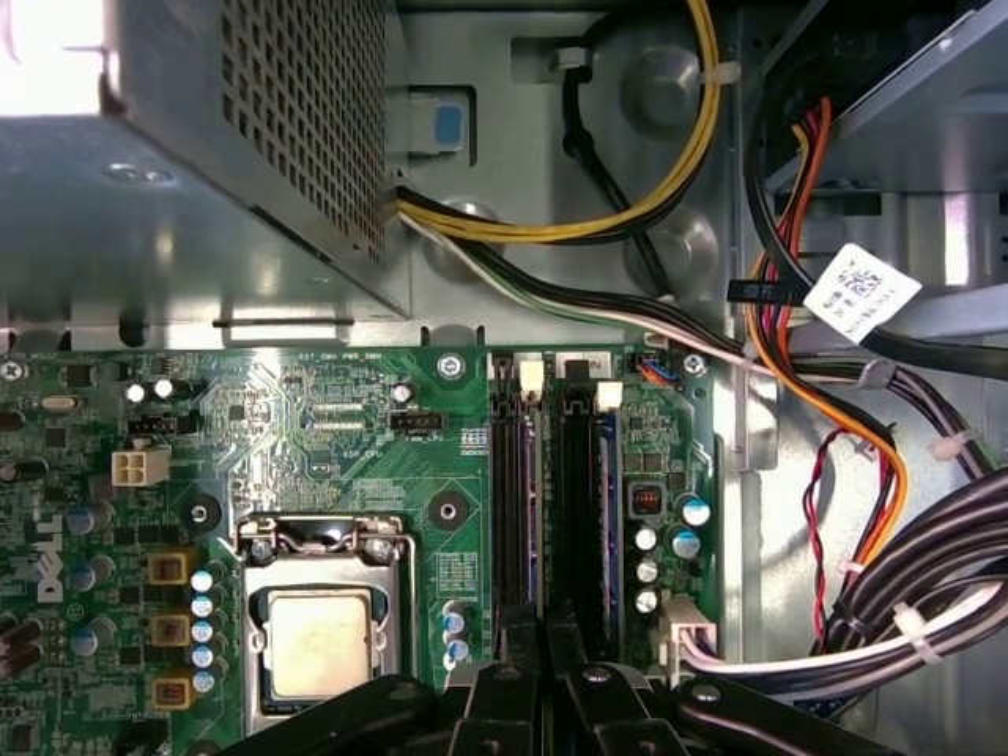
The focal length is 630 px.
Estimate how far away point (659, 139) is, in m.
0.20
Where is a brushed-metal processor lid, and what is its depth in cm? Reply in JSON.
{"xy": [320, 644], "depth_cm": 18.1}
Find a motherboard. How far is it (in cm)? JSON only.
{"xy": [364, 457], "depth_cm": 18.7}
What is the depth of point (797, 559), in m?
0.20
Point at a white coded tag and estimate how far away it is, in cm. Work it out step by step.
Pixel: (860, 295)
Edges: (825, 268), (892, 317)
Size in pixels = √((892 − 825)² + (317 − 268)²) = 83 px
True size ≈ 1.4 cm
Depth = focal length × true size / size in pixels = 630 × 1.4 / 83 = 10.6 cm
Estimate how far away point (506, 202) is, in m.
0.20
